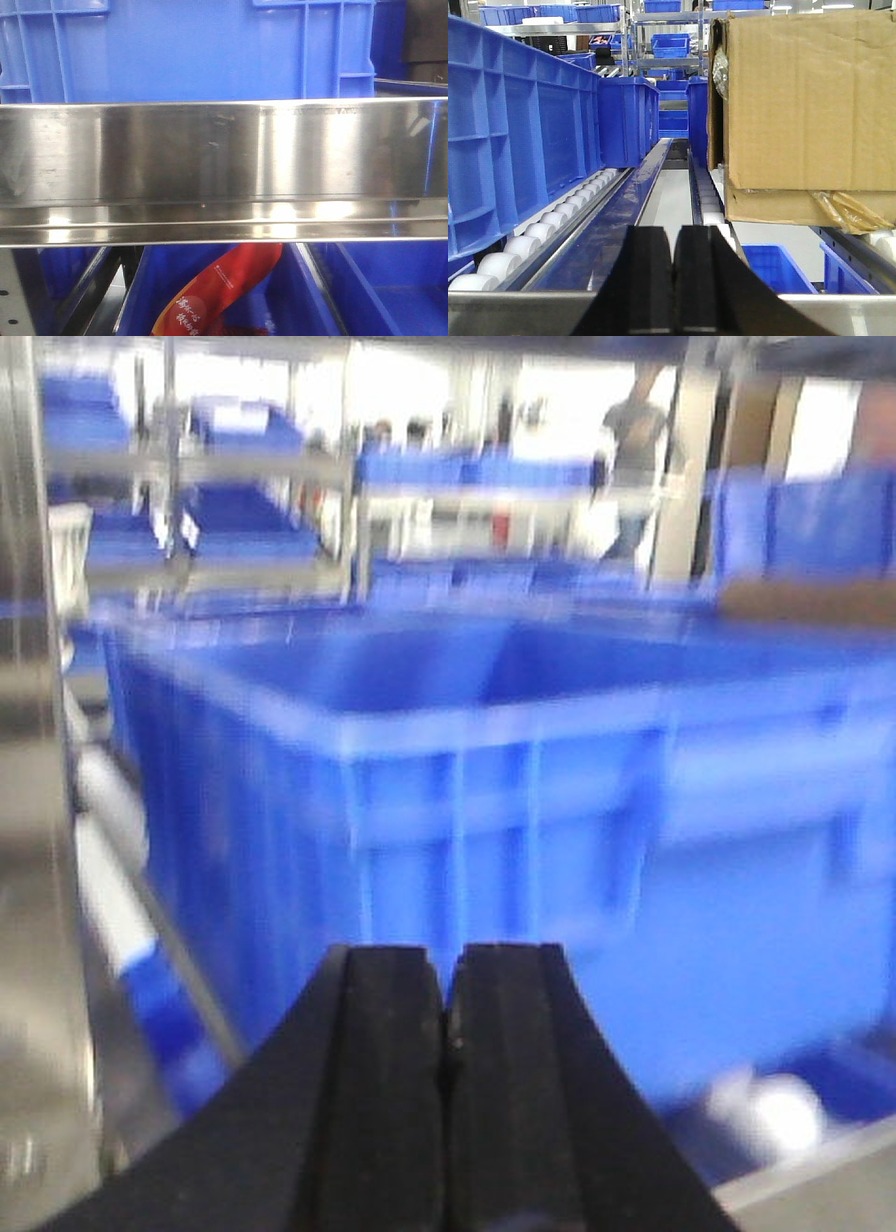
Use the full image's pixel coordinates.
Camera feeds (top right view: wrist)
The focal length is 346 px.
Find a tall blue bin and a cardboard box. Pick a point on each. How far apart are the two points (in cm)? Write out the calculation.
Tall blue bin: at (511, 133), depth ≈ 30.5 cm
Cardboard box: at (805, 112), depth ≈ 31.3 cm
Offset in the image plane ≈ 26.1 cm
Depth offset = 31.3 − 30.5 = 0.8 cm
Distance = √(offset in the image plane² + depth offset²) = √(26.1² + 0.8²) = 26.1 cm
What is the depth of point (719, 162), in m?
0.385
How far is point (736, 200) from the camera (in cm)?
34.1
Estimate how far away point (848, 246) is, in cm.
33.6
